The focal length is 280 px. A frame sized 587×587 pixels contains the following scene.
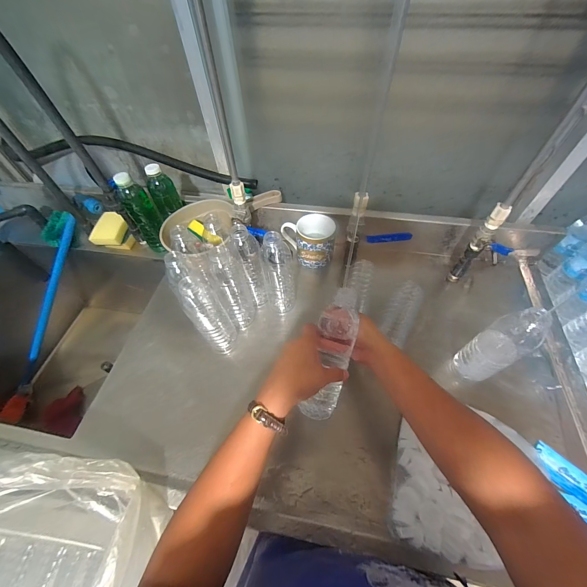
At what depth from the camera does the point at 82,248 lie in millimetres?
775

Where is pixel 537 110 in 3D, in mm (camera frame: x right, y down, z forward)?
(530, -397, 603)

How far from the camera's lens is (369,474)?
0.455 metres

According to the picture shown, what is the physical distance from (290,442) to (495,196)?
0.695 m

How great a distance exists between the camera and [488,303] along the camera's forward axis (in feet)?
2.223

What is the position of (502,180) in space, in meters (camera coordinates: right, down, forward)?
(0.454, -0.245, 0.603)

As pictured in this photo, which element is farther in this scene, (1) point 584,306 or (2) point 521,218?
(2) point 521,218

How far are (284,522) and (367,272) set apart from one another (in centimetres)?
46.9

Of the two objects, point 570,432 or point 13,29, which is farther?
point 13,29

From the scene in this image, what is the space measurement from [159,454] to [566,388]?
28.87 inches

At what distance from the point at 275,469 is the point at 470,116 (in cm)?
89.9

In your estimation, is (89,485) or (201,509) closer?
(201,509)

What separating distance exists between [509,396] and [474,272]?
1.012ft

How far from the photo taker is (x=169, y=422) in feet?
1.635

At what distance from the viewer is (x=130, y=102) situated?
25.83 inches

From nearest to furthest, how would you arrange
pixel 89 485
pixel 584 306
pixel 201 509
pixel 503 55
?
pixel 201 509, pixel 89 485, pixel 584 306, pixel 503 55

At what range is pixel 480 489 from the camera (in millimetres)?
277

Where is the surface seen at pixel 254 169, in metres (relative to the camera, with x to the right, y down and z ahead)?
(-0.097, -0.310, 0.696)

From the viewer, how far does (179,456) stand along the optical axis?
18.93 inches

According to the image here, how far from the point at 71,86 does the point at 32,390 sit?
0.857 meters

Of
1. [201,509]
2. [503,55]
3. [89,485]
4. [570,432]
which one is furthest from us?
[503,55]

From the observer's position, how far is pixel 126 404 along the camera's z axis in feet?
1.662

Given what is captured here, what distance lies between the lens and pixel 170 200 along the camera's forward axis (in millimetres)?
656
